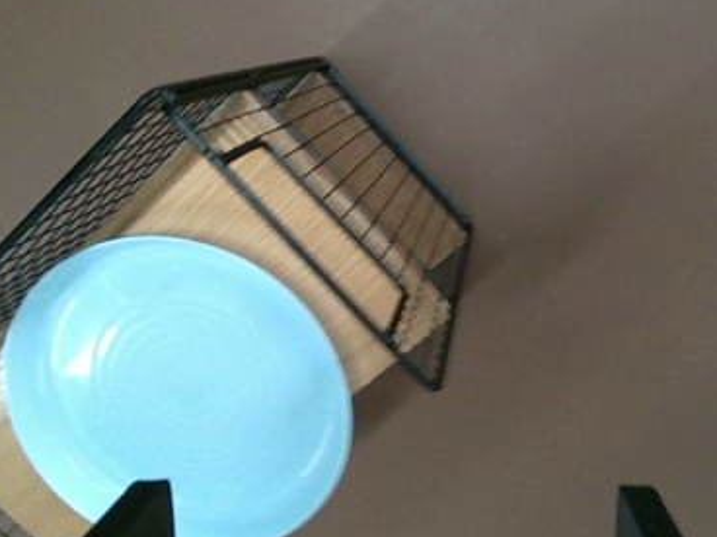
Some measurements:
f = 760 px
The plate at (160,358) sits 25.1 cm from the gripper's fingertips.
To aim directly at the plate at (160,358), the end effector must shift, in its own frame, down.
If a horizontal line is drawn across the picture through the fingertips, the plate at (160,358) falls above it.
